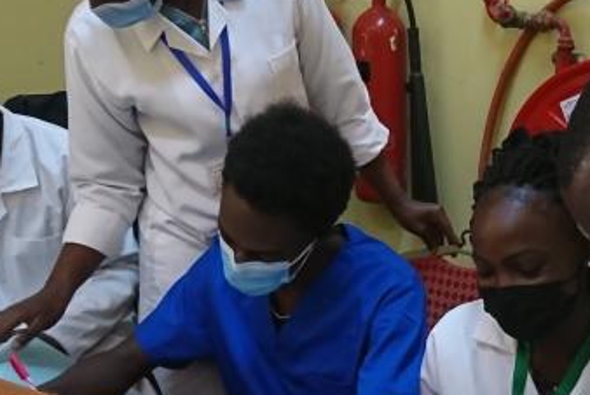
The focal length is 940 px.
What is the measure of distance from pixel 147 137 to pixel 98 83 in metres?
0.13

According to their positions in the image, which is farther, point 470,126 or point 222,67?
point 470,126

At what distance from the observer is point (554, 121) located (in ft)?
7.03

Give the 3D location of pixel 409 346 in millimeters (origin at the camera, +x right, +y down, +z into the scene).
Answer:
(171, 223, 1377)

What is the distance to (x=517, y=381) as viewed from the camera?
124cm

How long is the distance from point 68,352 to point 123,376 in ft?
0.98

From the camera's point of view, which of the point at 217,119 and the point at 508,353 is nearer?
the point at 508,353

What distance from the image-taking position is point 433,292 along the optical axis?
80.6 inches

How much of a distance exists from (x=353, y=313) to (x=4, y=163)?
0.93 metres

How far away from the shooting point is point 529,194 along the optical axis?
3.82 feet

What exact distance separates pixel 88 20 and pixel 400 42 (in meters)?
1.05

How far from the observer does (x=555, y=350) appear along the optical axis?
1.22 meters

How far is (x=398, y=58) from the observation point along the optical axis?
2.51 meters

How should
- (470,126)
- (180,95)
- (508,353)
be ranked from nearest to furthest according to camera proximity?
(508,353), (180,95), (470,126)

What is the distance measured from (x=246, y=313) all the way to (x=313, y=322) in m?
0.12

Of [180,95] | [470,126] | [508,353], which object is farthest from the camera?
[470,126]

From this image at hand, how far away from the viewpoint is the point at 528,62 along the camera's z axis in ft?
7.78

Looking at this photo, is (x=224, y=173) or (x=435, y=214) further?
(x=435, y=214)

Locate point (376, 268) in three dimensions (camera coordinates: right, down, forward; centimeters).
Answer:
(13, 11, 145)

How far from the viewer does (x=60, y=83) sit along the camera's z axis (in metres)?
3.11

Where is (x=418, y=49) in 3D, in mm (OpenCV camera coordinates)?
(334, -398, 2538)

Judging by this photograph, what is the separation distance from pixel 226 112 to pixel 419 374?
1.92ft

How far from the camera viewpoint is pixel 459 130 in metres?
2.54
